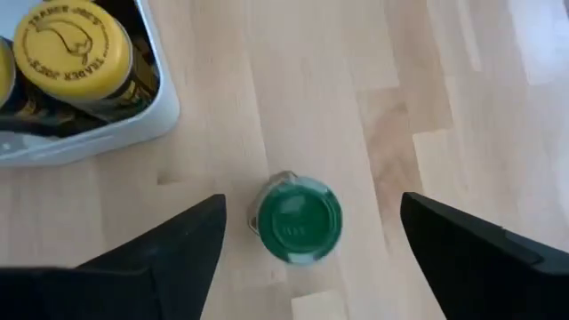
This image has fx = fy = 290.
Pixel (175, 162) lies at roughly 24.7 cm from the camera.
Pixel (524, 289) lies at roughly 5.8 cm from the camera.
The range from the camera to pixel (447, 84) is 28.7 cm.
